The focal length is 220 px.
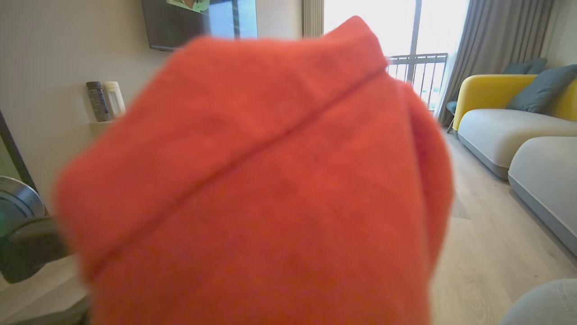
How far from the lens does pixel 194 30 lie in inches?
64.10

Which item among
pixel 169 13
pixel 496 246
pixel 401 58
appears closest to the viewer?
pixel 496 246

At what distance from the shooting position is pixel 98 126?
3.736 ft

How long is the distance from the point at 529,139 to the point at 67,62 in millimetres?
2427

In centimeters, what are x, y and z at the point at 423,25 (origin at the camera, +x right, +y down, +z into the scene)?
(196.2, -197.7, 315.6)

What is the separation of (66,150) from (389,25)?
400.0cm

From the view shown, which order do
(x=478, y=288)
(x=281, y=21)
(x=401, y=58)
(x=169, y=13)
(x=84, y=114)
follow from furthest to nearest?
1. (x=401, y=58)
2. (x=281, y=21)
3. (x=169, y=13)
4. (x=84, y=114)
5. (x=478, y=288)

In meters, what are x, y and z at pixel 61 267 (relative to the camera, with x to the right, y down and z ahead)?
(-0.949, 0.440, 0.886)

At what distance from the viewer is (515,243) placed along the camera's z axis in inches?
35.03

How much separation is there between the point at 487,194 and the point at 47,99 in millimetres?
2357

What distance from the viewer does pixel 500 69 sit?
275.2cm

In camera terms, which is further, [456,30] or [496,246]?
[456,30]

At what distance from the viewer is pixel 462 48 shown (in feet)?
9.32

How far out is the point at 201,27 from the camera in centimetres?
167.8

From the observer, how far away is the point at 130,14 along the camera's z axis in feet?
4.09

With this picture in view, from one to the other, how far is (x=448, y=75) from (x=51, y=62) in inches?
155.94

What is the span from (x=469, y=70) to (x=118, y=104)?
3.85 metres

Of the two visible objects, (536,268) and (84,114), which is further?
(84,114)

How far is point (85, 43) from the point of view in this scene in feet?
3.54

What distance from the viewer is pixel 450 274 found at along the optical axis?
2.535 feet

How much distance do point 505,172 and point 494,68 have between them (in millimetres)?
2312

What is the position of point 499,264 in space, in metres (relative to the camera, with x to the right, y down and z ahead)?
(0.787, 0.381, 0.799)

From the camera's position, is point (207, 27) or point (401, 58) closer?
point (207, 27)
